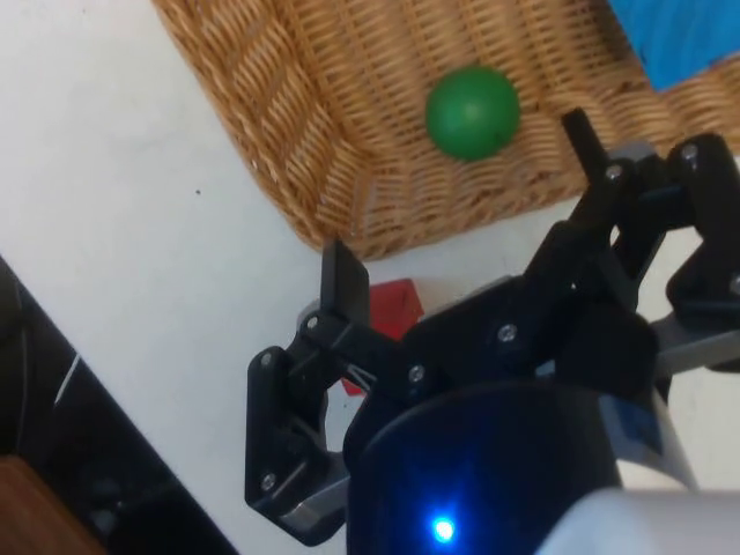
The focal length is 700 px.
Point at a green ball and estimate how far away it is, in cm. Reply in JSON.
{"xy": [471, 112], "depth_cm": 31.9}
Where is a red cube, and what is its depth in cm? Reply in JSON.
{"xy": [390, 316], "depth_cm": 40.7}
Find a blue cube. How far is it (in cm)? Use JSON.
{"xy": [689, 41], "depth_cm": 26.9}
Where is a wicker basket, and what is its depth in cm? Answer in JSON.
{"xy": [300, 127], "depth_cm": 35.5}
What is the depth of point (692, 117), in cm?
30.9
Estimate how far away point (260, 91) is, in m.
0.335
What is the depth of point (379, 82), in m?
0.352
